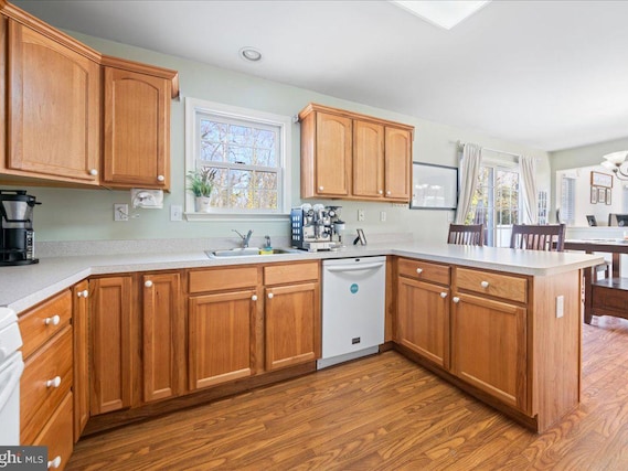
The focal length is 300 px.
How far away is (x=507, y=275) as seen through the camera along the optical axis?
160cm

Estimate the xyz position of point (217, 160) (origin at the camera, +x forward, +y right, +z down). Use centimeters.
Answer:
(255, -81, -63)

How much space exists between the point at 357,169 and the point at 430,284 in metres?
1.25

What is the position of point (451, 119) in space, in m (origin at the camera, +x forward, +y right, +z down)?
(3.68, 1.74, -1.46)

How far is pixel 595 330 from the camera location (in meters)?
2.95

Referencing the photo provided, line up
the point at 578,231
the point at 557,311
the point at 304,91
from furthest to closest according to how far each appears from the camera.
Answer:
1. the point at 578,231
2. the point at 304,91
3. the point at 557,311

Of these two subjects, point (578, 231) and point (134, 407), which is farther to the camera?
point (578, 231)

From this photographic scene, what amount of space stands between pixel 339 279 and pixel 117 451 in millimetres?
1581

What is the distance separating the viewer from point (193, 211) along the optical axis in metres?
2.39

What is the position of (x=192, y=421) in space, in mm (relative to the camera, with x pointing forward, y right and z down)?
(1740, -696, 1077)

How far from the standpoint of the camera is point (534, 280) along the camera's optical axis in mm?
1478

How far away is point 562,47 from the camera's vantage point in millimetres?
2169

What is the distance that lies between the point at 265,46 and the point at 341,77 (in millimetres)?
759

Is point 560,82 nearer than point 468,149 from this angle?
Yes

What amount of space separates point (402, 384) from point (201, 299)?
1474 mm

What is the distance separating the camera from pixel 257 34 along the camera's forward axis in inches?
81.9

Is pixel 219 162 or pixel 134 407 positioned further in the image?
pixel 219 162

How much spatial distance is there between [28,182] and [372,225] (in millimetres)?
2775

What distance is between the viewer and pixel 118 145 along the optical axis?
1.88 m

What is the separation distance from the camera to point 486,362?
174 cm

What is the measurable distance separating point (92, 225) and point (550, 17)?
10.9 ft

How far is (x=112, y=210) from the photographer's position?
2149mm

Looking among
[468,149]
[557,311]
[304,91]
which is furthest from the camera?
[468,149]
